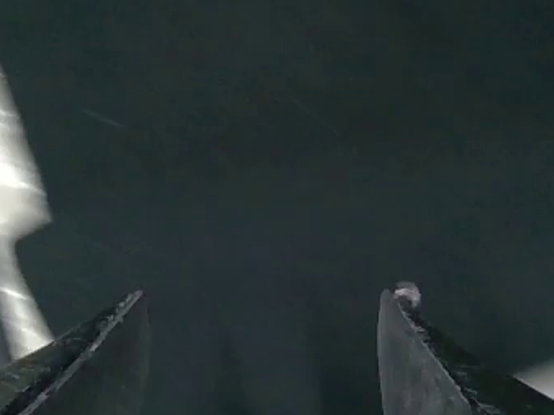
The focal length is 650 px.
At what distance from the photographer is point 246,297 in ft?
0.734

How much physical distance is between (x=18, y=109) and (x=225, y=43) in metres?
0.085

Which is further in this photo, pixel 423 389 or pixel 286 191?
pixel 286 191

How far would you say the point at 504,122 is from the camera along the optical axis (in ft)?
0.640

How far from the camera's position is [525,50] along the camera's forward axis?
0.627 ft

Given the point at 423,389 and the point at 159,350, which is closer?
the point at 423,389

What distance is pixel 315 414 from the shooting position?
0.730ft

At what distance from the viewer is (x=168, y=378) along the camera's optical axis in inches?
9.20

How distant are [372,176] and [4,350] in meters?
0.164

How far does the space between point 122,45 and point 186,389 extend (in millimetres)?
124

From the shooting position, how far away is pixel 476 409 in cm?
8.2

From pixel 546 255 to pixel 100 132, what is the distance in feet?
0.510

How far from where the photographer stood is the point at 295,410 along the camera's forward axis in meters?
0.224

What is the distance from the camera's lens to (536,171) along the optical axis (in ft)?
0.638

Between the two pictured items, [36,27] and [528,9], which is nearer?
[528,9]

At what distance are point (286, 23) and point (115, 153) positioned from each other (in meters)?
0.075

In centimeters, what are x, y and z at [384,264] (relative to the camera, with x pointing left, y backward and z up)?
(-3.5, -21.0, -1.9)

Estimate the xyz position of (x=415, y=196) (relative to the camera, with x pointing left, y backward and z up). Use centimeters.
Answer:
(-4.4, -20.5, 0.4)

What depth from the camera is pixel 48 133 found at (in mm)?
237

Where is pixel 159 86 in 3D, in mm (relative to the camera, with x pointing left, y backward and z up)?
(40, -223, 41)

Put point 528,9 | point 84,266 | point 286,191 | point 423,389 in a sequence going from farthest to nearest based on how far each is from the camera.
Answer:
point 84,266
point 286,191
point 528,9
point 423,389

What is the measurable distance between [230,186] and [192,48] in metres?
0.048

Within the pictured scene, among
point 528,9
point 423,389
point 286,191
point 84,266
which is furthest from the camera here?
point 84,266
